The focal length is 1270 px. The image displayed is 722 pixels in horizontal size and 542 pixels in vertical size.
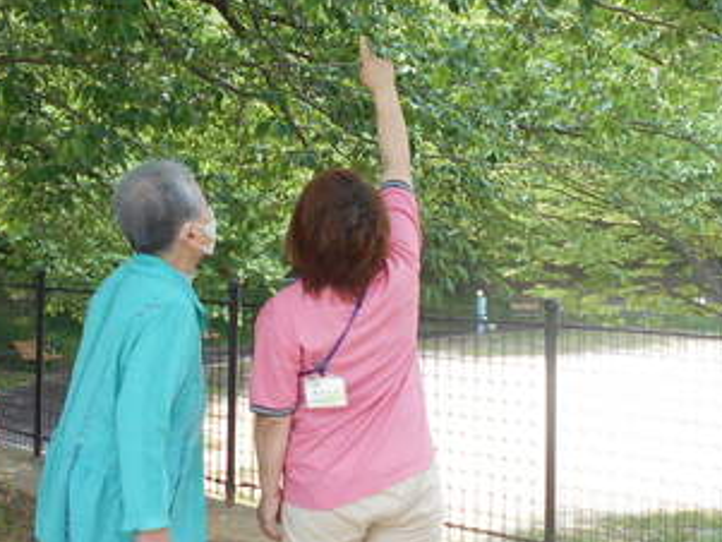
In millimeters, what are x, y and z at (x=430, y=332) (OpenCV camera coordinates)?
(533, 469, 10120)

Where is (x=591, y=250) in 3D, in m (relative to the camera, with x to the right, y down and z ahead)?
(2.33, -0.22, 13.27)

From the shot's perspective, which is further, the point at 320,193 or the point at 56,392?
the point at 56,392

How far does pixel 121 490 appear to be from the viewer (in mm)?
3253

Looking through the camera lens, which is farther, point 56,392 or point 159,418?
point 56,392

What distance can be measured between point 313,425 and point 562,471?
11251mm

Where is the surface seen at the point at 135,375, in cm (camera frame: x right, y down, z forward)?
(-57, 26, 319)

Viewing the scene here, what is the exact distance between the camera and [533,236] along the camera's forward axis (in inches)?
530

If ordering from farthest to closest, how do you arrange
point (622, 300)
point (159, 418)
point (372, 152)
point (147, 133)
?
point (622, 300), point (147, 133), point (372, 152), point (159, 418)

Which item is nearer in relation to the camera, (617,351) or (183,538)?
(183,538)

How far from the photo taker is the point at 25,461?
414 inches

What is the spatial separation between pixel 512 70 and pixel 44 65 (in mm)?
3040

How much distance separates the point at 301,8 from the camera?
21.3 ft

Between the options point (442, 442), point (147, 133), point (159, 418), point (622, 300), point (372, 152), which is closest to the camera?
point (159, 418)

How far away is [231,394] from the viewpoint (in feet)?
29.3

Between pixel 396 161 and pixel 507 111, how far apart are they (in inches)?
163

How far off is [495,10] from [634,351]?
3811 millimetres

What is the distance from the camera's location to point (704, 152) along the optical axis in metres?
10.5

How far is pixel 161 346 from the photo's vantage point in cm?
321

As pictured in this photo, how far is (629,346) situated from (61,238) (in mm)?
5255

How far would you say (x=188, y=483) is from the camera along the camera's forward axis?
345 cm

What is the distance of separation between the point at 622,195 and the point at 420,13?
428cm

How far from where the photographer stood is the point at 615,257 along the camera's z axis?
44.0ft
